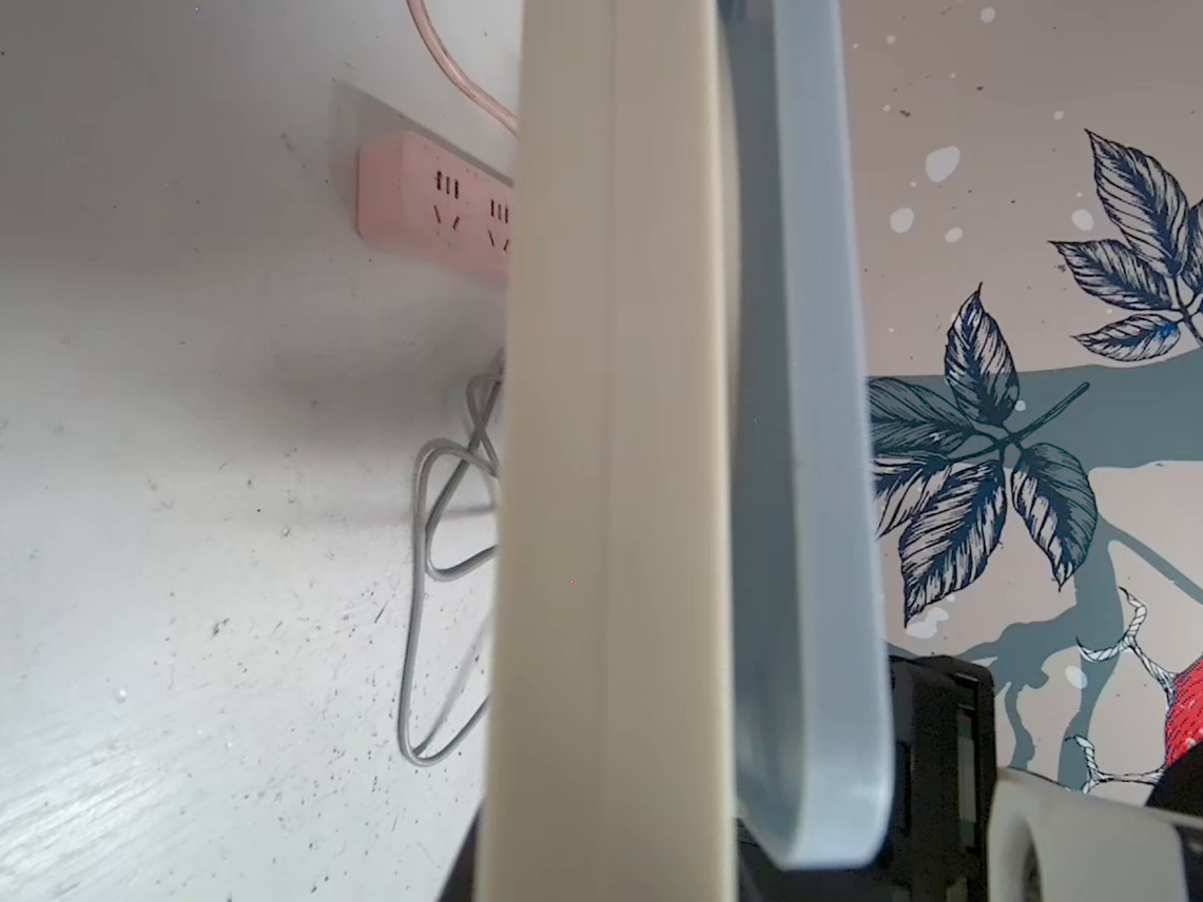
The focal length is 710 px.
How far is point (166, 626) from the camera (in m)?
0.23
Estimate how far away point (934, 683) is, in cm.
19.5
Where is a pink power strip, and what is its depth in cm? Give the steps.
Pixel: (432, 203)
Edge pixels: (420, 255), (452, 154)
Apparent size = sqrt((452 - 420)^2 + (255 - 154)^2) = 106 px
Real size ≈ 4.9 cm
Depth = focal length * real size / apparent size = 710 * 4.9 / 106 = 32.8 cm
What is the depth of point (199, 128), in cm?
24.3
